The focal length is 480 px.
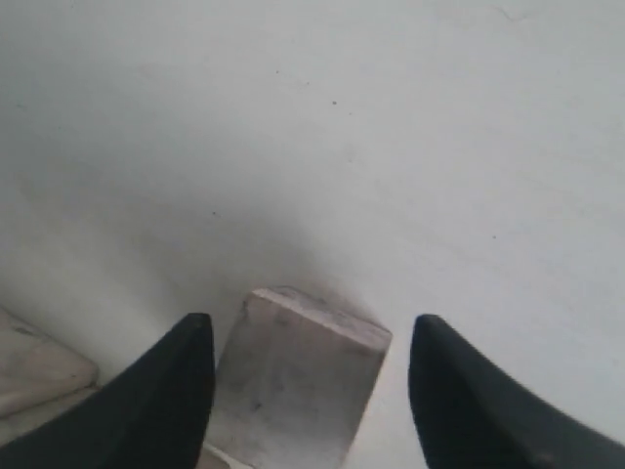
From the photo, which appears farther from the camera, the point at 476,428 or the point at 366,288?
the point at 366,288

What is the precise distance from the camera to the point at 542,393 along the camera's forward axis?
14.9 cm

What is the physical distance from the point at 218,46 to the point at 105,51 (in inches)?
1.89

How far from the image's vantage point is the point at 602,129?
6.02 inches

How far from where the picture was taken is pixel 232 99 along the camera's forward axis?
180 millimetres

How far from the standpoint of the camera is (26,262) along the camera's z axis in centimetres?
19.4

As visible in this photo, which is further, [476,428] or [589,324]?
[589,324]

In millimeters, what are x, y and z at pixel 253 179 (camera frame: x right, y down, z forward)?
(-21, -13, 175)

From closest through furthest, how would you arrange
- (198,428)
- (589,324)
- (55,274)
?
(198,428) → (589,324) → (55,274)

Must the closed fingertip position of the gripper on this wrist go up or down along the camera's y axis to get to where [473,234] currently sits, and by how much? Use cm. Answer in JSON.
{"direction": "up", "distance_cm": 2.7}

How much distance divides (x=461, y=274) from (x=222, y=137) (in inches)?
3.84

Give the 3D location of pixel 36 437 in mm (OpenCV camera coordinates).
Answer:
(-38, 31, 68)

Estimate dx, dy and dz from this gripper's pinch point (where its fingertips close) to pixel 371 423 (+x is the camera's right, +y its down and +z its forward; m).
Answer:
(0.018, 0.035, 0.038)

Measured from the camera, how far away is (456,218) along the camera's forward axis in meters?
0.16

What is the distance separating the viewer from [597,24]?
156 mm

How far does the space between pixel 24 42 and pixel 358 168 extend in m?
0.15

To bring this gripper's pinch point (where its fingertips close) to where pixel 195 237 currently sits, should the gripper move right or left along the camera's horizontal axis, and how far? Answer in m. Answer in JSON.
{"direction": "left", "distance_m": 0.044}

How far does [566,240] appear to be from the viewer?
0.495 ft

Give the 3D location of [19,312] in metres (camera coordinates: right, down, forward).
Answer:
(-0.116, 0.039, 0.193)

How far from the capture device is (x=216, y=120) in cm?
18.1

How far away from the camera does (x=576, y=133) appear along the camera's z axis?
154mm

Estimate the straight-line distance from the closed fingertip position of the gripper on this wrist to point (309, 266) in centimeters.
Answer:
5.0

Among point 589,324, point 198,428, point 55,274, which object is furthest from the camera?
point 55,274

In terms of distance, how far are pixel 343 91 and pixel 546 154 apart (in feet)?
0.23

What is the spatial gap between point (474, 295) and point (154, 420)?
111 millimetres

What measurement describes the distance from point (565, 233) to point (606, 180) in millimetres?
21

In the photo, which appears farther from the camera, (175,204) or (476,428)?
(175,204)
